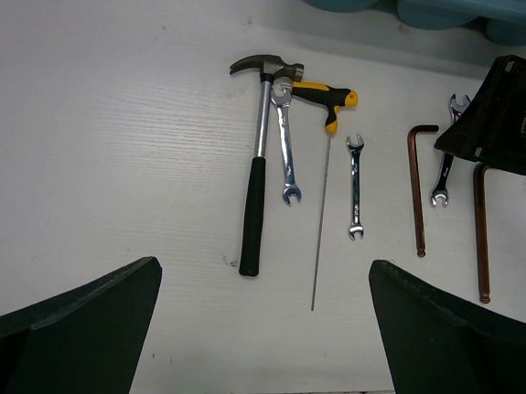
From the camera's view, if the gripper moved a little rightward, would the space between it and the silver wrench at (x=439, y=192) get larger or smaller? smaller
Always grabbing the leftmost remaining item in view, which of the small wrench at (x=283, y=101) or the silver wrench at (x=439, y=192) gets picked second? the silver wrench
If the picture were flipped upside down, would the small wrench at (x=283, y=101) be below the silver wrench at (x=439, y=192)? yes
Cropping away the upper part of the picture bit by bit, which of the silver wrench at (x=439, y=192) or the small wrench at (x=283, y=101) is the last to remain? the silver wrench
